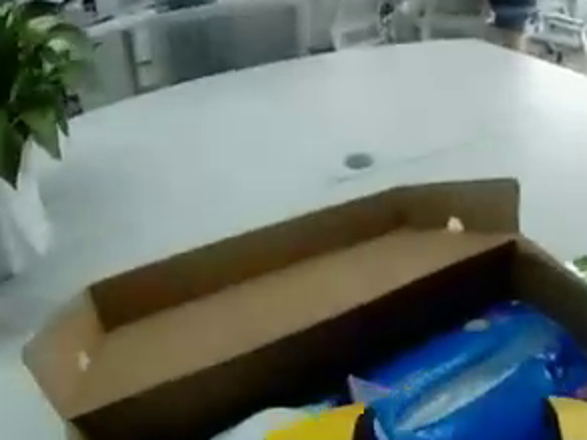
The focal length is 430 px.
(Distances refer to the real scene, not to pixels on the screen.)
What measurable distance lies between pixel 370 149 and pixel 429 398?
16.12 inches

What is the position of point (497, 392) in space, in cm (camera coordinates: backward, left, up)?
(-18.5, -9.7, -8.9)

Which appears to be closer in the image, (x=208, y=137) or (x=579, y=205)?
(x=579, y=205)

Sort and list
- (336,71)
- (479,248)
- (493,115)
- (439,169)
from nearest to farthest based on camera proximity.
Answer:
1. (479,248)
2. (439,169)
3. (493,115)
4. (336,71)

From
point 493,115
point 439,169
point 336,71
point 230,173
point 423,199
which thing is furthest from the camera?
point 336,71

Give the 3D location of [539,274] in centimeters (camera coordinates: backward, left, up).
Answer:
(-22.4, -14.6, -3.4)

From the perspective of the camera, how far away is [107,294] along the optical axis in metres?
0.324

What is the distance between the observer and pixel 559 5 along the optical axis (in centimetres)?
335.3

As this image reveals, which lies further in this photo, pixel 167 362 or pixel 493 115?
pixel 493 115

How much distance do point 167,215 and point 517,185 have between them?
38.2 centimetres

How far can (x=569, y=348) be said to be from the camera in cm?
19.5

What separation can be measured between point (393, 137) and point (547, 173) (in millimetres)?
222

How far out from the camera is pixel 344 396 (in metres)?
0.220

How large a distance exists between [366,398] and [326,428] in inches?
4.83

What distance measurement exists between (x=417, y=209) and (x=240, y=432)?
0.249 meters

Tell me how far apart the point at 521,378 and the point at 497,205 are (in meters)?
0.124

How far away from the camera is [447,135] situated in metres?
0.568

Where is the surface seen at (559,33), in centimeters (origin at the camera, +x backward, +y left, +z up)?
(-316.3, -236.8, 183.1)

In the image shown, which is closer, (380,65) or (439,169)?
(439,169)

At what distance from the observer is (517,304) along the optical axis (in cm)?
23.9

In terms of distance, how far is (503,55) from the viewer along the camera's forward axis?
96.1 centimetres

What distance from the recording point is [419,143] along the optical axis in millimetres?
557

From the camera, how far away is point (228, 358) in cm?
20.2
